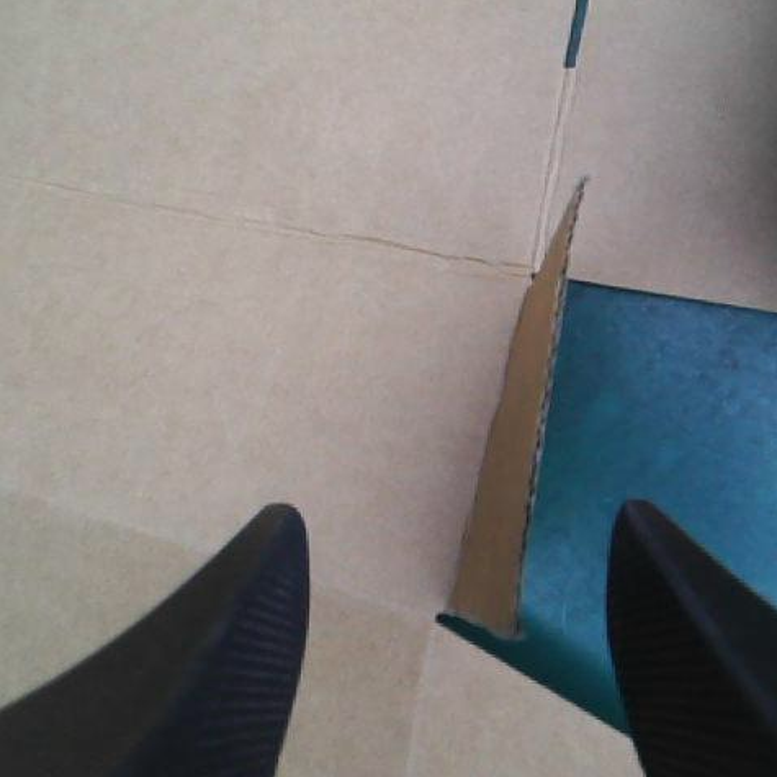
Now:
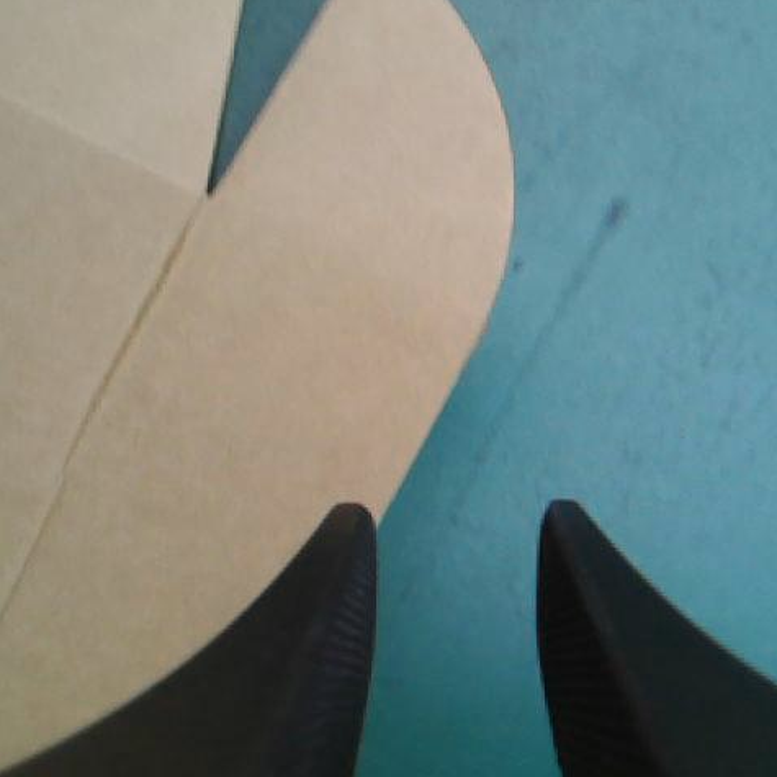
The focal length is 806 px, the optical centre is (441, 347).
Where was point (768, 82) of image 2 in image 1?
out of view
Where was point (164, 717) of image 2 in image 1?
on the gripper
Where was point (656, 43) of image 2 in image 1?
out of view
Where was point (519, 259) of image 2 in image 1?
out of view
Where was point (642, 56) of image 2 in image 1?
out of view
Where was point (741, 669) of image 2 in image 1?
on the gripper
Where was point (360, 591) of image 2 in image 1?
on the gripper
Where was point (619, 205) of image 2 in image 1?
out of view
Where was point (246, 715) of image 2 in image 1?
on the gripper
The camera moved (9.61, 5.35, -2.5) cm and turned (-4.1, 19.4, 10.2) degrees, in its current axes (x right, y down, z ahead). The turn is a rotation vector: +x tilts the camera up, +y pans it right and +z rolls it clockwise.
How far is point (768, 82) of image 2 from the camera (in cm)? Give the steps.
Same point in image 1: out of view, so can't triangulate
Depth: about 27.8 cm
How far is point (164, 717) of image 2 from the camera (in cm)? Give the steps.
Same point in image 1: it moves with the camera, so can't triangulate
Depth: about 6.8 cm
